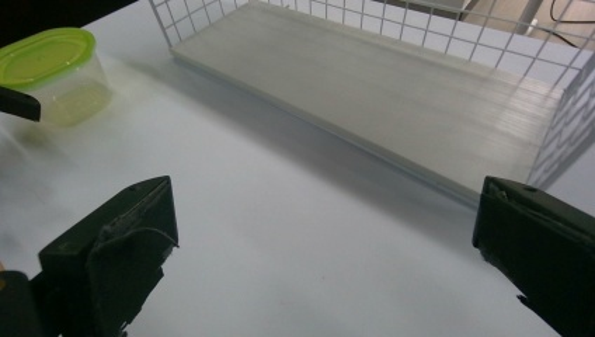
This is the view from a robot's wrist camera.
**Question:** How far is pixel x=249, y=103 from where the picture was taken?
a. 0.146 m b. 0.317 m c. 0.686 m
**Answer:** b

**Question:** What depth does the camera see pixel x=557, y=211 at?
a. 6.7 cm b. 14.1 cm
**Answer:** a

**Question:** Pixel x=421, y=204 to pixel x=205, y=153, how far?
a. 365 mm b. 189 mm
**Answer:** b

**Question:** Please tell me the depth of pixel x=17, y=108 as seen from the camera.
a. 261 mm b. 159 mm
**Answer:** a

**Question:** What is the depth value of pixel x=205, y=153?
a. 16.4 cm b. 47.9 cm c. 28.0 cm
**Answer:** c

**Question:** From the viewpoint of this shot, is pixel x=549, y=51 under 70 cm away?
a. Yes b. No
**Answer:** a

